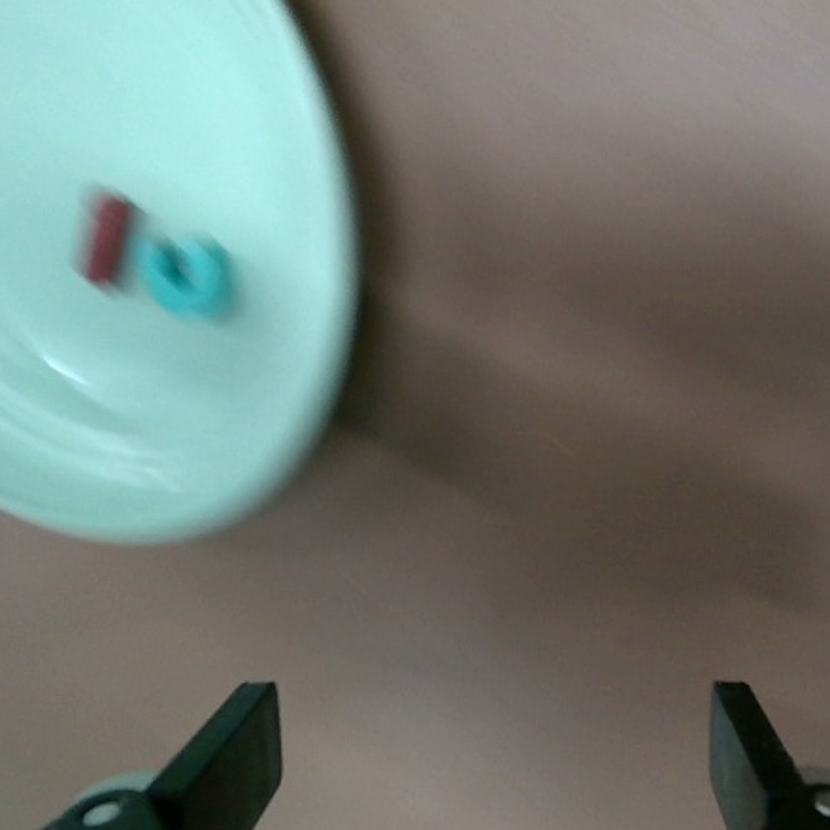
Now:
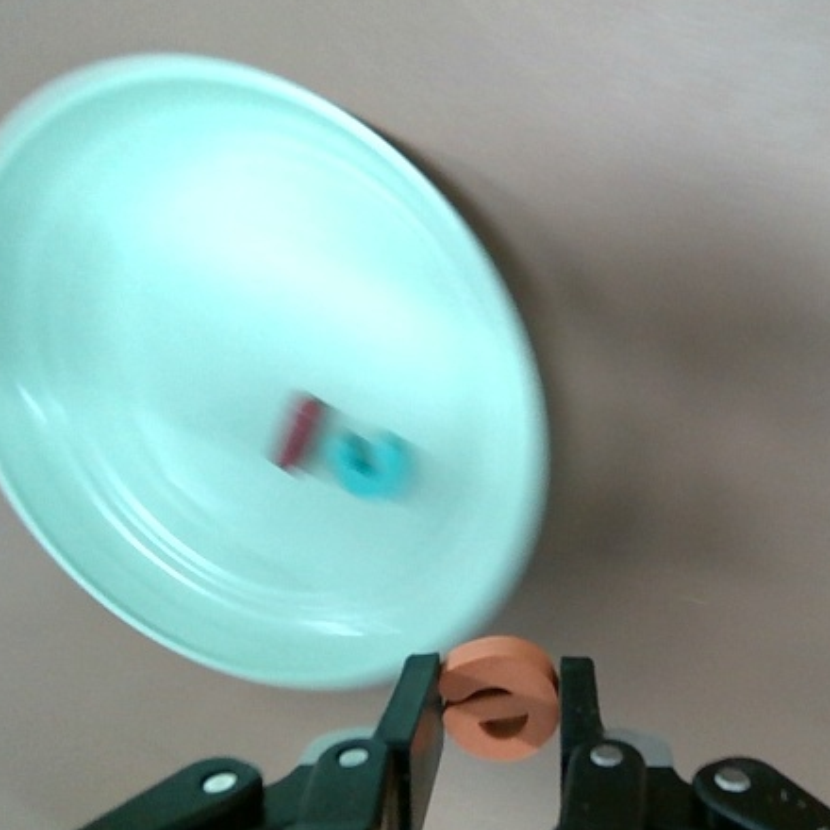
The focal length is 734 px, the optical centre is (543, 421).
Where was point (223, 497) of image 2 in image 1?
[35, 322]
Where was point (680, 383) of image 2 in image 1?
[532, 172]
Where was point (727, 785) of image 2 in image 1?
on the gripper
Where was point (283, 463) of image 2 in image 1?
[89, 273]
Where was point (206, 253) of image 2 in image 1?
out of view
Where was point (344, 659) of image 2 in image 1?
[162, 508]
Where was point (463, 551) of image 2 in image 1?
[284, 376]
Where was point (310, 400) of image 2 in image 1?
[115, 198]
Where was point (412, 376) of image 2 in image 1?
[225, 163]
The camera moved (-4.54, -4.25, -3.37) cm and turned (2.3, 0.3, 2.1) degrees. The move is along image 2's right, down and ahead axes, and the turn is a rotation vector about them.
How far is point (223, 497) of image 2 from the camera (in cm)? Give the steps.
Same point in image 1: (35, 322)
Lens distortion: small
Without the rotation = (35, 322) rotated by (-2.3, -0.3, -2.1) degrees = (29, 370)
Shift in x = 29 - 223 = -194 px
Pixels from centre = 29 - 543 = -514 px
Depth = (focal length · move right - pixels from centre · move ahead) / shift = (734 · (-4.54) - (-514) · (-3.37)) / (-194) = (-3332.36 - 1732.18) / (-194) = -5064.54 / (-194) = 26.1 cm
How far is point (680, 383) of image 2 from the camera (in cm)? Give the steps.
Same point in image 1: (532, 172)
Lens distortion: small
Without the rotation = (532, 172) rotated by (-2.3, -0.3, -2.1) degrees = (520, 205)
Shift in y = 205 - 383 = -178 px
Pixels from centre = 205 - 421 = -216 px
Depth = (focal length · move down - pixels from centre · move ahead) / shift = (734 · (-4.25) - (-216) · (-3.37)) / (-178) = (-3119.5 - 727.92) / (-178) = -3847.42 / (-178) = 21.6 cm
